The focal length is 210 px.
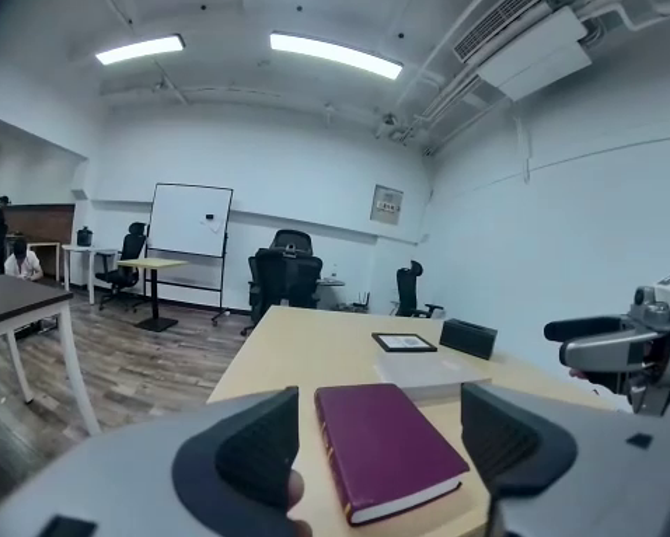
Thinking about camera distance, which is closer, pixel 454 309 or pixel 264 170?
pixel 454 309

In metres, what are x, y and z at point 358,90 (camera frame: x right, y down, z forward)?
(0.192, -2.290, 2.292)

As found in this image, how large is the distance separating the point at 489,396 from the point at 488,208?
2.423 metres

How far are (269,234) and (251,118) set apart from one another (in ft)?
5.705

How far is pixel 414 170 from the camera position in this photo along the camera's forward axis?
9.891 ft

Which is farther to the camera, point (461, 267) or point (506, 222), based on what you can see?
point (461, 267)

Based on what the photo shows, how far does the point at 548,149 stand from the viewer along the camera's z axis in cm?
111.3

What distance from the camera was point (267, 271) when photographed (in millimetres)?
1635

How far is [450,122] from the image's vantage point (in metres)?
2.307

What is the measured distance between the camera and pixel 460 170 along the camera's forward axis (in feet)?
7.611

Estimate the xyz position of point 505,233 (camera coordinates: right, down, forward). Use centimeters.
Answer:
(156.2, -36.3, 156.3)

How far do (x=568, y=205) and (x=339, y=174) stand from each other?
106.17 inches

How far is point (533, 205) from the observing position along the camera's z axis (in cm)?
127.7

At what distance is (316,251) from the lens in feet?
10.001

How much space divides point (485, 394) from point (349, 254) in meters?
3.051

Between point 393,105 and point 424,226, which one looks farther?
point 424,226

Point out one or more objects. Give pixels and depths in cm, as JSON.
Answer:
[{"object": "maroon book", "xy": [383, 447], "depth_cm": 20.6}]

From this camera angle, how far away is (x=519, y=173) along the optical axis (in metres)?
1.428
